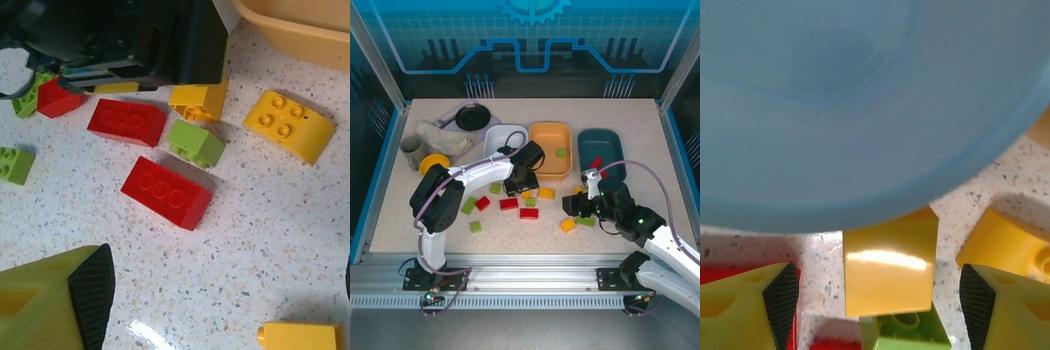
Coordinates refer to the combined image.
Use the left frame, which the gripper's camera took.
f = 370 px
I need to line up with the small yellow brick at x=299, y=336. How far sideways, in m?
right by 0.038

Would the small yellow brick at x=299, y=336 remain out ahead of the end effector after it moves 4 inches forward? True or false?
False.

